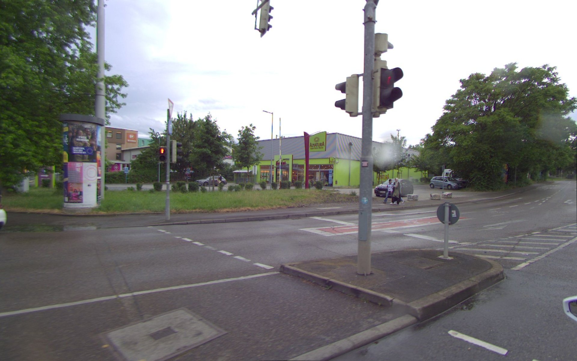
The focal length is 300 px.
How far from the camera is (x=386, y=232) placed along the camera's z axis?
9.42m

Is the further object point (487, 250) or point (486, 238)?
point (486, 238)

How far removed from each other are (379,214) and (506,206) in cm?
937

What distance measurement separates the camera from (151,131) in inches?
2042

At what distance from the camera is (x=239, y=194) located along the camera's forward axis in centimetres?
1778

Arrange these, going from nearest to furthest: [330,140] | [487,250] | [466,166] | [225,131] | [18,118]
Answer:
[487,250] → [18,118] → [225,131] → [466,166] → [330,140]

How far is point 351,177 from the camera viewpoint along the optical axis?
1807 inches

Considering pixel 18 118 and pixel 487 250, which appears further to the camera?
pixel 18 118

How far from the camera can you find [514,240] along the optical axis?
8.14m

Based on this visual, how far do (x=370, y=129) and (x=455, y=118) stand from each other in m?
35.3

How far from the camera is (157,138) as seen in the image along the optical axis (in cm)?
5330

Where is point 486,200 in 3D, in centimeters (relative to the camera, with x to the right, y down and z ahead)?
(1408, 125, 2134)

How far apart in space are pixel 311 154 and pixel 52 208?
35.9 meters

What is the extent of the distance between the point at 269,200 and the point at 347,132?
30.6 m

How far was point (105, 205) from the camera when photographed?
13.4 meters

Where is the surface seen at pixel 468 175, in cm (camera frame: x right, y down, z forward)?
(2172, -82, 3613)

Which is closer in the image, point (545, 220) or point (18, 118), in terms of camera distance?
point (545, 220)

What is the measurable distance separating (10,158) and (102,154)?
4174 millimetres

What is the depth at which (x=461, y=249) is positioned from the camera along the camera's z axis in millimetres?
7045

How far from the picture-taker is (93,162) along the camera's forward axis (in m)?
13.2

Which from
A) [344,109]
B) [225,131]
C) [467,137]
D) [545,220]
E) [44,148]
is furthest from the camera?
[467,137]

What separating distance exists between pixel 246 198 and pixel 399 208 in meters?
8.84

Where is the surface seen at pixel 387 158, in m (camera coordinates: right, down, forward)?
(13.05, -3.06, 40.00)
